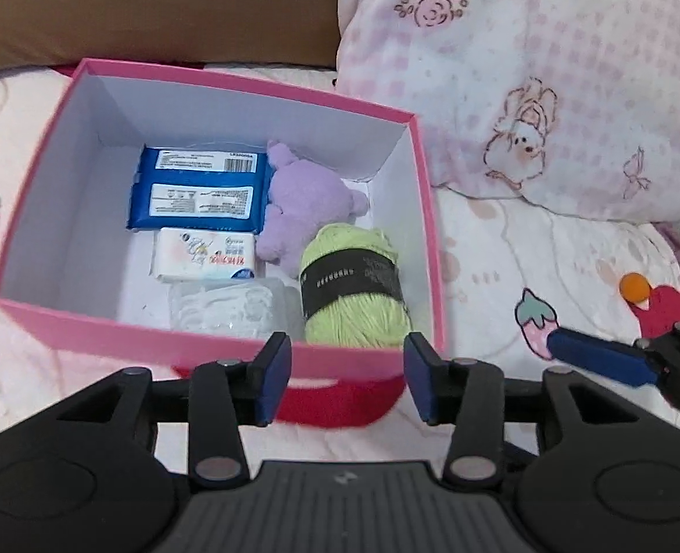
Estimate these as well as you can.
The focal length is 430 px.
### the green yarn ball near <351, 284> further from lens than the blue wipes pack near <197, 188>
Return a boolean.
false

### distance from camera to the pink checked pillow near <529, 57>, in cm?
38.8cm

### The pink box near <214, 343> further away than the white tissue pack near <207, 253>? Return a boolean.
false

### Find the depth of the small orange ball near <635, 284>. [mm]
493mm

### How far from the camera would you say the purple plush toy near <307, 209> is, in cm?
36.7cm

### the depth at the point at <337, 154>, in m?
0.394m

